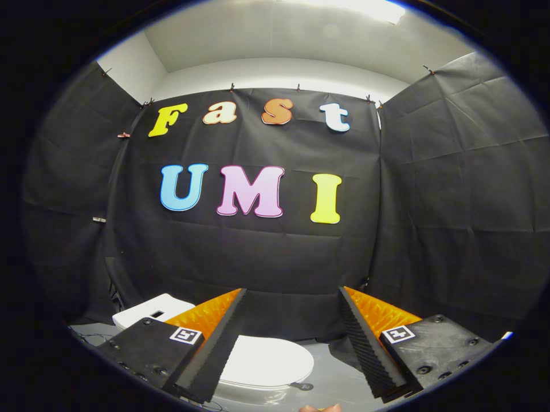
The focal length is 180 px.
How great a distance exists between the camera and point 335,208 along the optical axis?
978 mm

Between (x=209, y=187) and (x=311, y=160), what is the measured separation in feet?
2.037

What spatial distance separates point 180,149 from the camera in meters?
1.079

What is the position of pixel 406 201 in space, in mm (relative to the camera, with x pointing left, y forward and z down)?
(-656, 757, -31)

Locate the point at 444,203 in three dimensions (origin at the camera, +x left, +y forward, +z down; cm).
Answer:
(-70.2, 52.1, -1.4)

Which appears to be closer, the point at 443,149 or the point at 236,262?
the point at 443,149

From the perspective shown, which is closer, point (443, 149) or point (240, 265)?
point (443, 149)

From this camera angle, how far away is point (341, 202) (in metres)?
0.979

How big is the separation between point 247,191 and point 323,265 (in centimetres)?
63.2

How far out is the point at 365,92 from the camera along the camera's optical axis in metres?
1.041

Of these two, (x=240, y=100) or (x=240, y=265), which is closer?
(x=240, y=265)

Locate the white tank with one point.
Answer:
[149, 312]

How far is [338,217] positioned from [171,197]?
3.337 ft

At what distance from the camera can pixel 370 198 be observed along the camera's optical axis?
96.2 centimetres

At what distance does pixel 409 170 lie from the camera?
74.5 cm

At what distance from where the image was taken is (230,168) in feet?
3.426

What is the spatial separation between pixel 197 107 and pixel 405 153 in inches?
57.57

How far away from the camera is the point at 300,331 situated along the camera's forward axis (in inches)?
36.19
